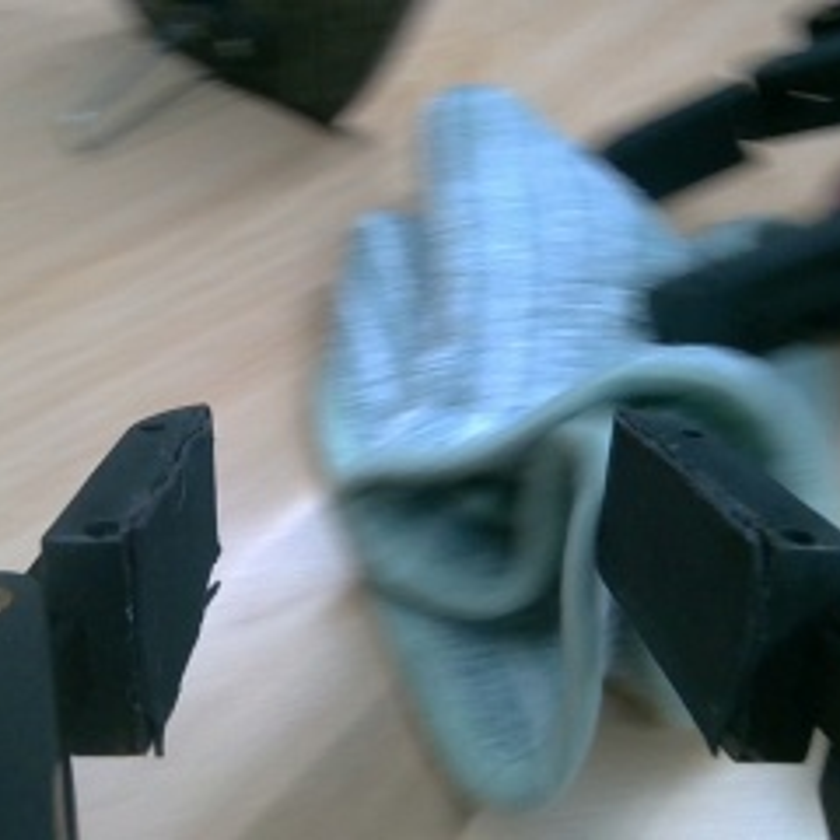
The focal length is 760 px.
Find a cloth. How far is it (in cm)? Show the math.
Pixel: (491, 351)
Edges: (339, 514), (726, 351)
Apparent size = sqrt((726 - 339)^2 + (514 - 351)^2) = 420 px
Physical size ≈ 8.3 cm
Depth = focal length * physical size / apparent size = 760 * 8.3 / 420 = 15.0 cm
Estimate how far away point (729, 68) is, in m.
0.34
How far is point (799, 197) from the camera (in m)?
0.27
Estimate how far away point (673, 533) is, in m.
0.08
